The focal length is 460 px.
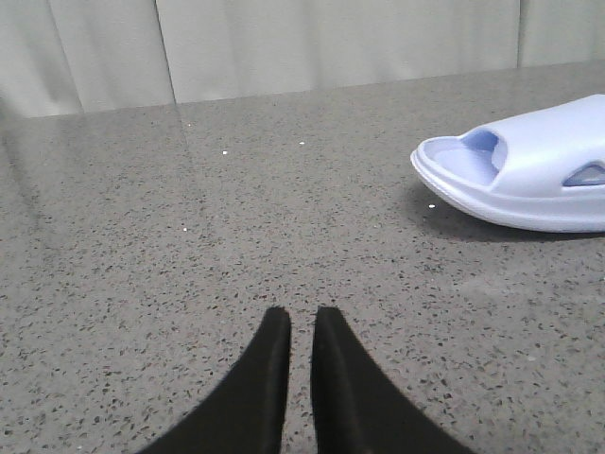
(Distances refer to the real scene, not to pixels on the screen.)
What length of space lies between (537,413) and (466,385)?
2.6 centimetres

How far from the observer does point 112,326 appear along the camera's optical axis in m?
0.236

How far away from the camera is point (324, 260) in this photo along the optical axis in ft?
0.881

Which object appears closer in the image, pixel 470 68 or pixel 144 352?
pixel 144 352

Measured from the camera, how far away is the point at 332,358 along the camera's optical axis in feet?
0.288

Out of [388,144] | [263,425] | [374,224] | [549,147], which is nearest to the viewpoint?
[263,425]

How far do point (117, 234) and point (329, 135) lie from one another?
21.7 centimetres

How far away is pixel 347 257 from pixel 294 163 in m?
0.150

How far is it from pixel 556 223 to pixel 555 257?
2.2 cm

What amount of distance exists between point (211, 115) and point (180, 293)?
0.332 meters

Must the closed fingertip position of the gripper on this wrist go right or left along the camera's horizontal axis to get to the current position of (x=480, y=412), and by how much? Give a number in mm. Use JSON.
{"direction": "right", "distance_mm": 66}

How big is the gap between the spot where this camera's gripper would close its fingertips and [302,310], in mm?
118

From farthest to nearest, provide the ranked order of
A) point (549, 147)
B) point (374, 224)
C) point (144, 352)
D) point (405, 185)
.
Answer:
1. point (405, 185)
2. point (374, 224)
3. point (549, 147)
4. point (144, 352)

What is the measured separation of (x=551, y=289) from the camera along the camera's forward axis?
0.229m

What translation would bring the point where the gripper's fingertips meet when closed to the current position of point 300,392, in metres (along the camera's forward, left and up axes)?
(0.074, 0.001, -0.042)

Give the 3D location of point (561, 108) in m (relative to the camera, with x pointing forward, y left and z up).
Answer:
(0.295, -0.162, 0.063)

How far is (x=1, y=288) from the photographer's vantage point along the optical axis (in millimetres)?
276

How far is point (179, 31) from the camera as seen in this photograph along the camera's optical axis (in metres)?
0.563

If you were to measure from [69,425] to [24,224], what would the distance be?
207 mm

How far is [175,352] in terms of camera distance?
0.217 meters

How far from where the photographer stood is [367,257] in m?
0.267

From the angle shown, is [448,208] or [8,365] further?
[448,208]

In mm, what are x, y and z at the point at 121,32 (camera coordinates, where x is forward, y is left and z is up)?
(565, 218, 211)

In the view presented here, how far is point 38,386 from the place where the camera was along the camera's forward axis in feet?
0.679

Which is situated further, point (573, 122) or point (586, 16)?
point (586, 16)

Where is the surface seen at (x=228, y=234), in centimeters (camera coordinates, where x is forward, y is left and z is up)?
(30.4, 4.9, -1.7)

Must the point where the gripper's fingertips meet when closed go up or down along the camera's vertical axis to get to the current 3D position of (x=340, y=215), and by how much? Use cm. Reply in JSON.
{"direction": "up", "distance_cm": 2.8}
